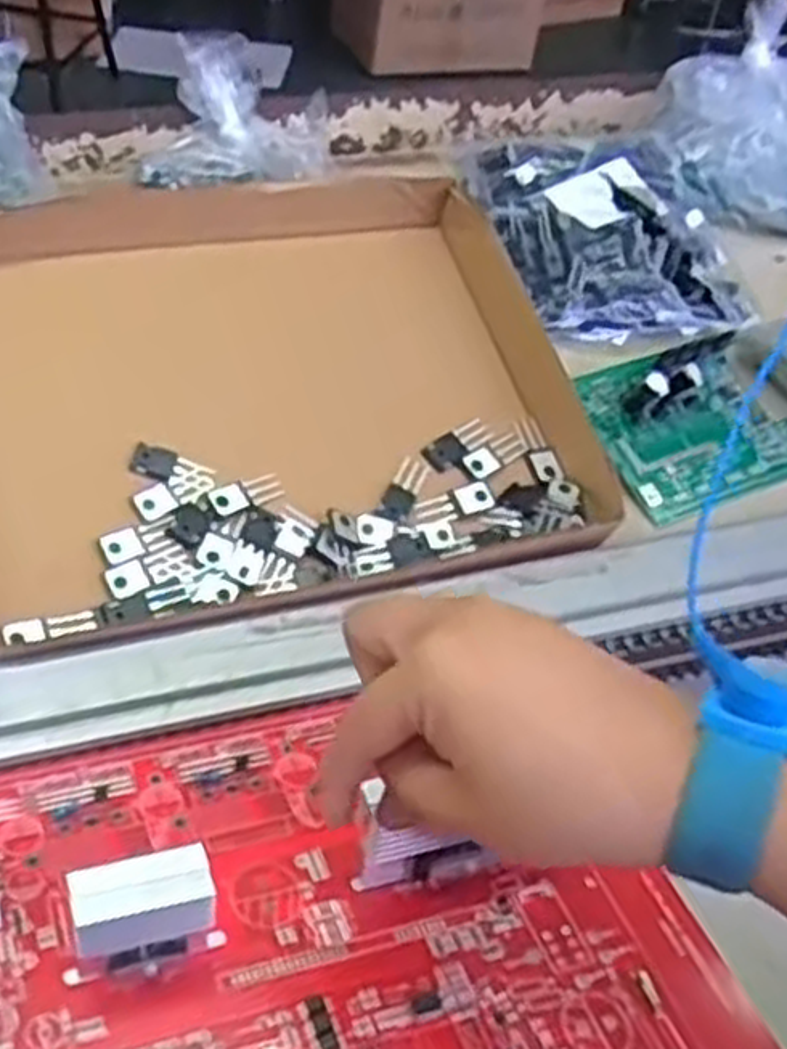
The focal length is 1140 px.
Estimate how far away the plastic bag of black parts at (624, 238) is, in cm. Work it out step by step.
Endpoints: (461, 157), (751, 316)
True size ≈ 21.4 cm
Size in the image = √((751 − 461)² + (316 − 157)²) = 331 px
Depth = focal length × true size / size in the image = 1140 × 21.4 / 331 = 73.7 cm
